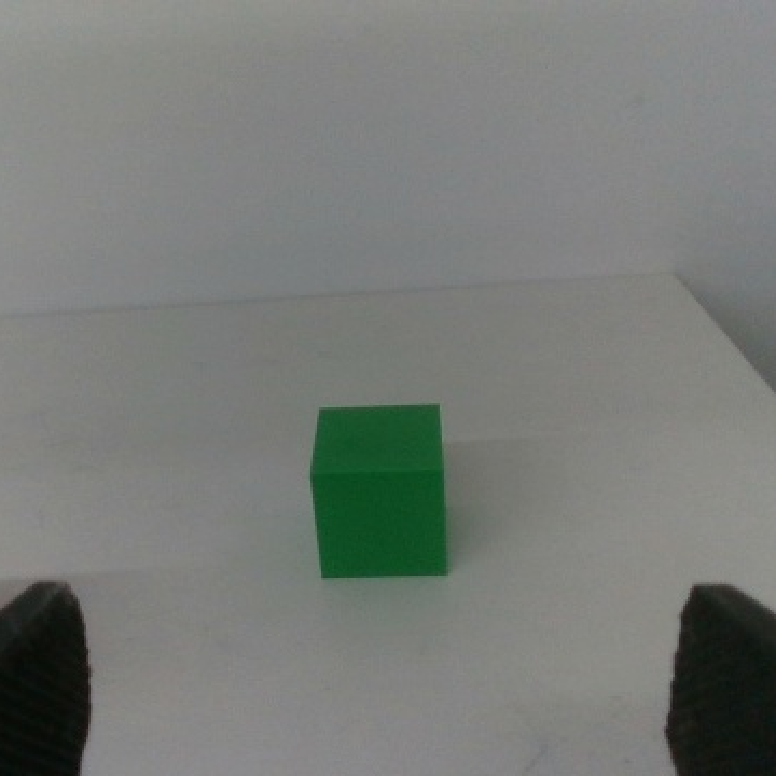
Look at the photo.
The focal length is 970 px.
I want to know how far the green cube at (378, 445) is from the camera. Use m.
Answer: Roughly 0.375 meters
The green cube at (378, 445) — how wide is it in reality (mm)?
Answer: Roughly 48 millimeters
